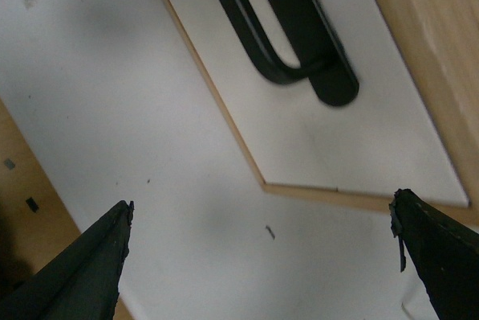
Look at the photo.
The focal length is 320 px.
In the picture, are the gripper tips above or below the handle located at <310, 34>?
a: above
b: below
b: below
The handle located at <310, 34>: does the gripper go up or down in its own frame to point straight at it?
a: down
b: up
b: up
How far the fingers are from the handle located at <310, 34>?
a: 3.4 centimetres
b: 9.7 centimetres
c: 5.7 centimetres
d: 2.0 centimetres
b: 9.7 centimetres
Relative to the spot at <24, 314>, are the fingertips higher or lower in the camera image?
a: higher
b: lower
a: higher
